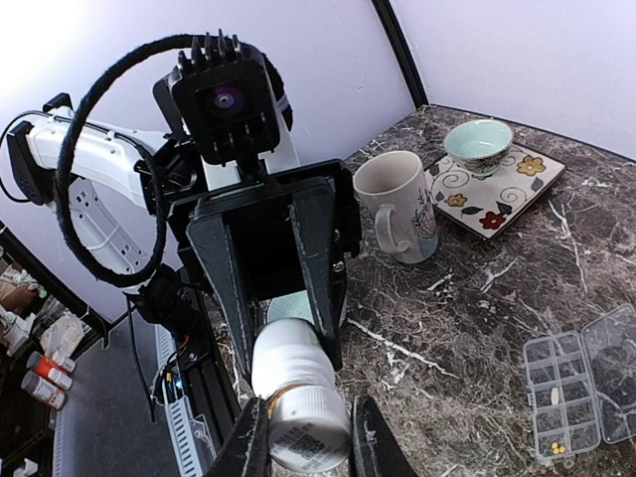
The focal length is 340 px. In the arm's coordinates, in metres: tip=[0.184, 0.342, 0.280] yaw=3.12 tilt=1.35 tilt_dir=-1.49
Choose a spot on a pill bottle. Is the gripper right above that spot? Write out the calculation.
Pill bottle: at (292, 370)
Going straight down, the gripper lands at: (310, 412)
Gap right in the picture ≈ -0.003 m
Gap up in the picture ≈ 0.013 m
Picture right, in the arm's axes = (cos(yaw), sin(yaw)) = (cos(3.12), sin(3.12)) = (-1.000, 0.022)
Picture up, in the arm's axes = (-sin(yaw), cos(yaw)) = (-0.022, -1.000)
Move = gap right · picture right + gap up · picture up = -0.003 · (-1.000, 0.022) + 0.013 · (-0.022, -1.000) = (0.003, -0.013) m
Target = tip + move = (0.184, 0.342) + (0.003, -0.013) = (0.187, 0.329) m
Length of the move = √(0.003² + (-0.013)²) = 0.013 m
Lined up (within 0.02 m)? 0.013 < 0.02, so yes
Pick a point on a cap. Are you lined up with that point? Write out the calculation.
Cap: at (310, 424)
Going straight down, the gripper lands at: (310, 412)
Gap right in the picture ≈ 0.003 m
Gap up in the picture ≈ -0.007 m
Picture right, in the arm's axes = (cos(yaw), sin(yaw)) = (cos(3.12), sin(3.12)) = (-1.000, 0.022)
Picture up, in the arm's axes = (-sin(yaw), cos(yaw)) = (-0.022, -1.000)
Move = gap right · picture right + gap up · picture up = 0.003 · (-1.000, 0.022) + (-0.007) · (-0.022, -1.000) = (-0.003, 0.007) m
Target = tip + move = (0.184, 0.342) + (-0.003, 0.007) = (0.181, 0.349) m
Length of the move = √((-0.003)² + 0.007²) = 0.008 m
Lined up (within 0.02 m)? 0.008 < 0.02, so yes
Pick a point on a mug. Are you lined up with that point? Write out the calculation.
Mug: at (400, 216)
Going straight down, the gripper lands at: (310, 412)
Gap right in the picture ≈ 0.041 m
Gap up in the picture ≈ 0.287 m
Picture right, in the arm's axes = (cos(yaw), sin(yaw)) = (cos(3.12), sin(3.12)) = (-1.000, 0.022)
Picture up, in the arm's axes = (-sin(yaw), cos(yaw)) = (-0.022, -1.000)
Move = gap right · picture right + gap up · picture up = 0.041 · (-1.000, 0.022) + 0.287 · (-0.022, -1.000) = (-0.047, -0.286) m
Target = tip + move = (0.184, 0.342) + (-0.047, -0.286) = (0.137, 0.056) m
Length of the move = √((-0.047)² + (-0.286)²) = 0.290 m
Lined up (within 0.02 m)? 0.290 ≥ 0.02, so no
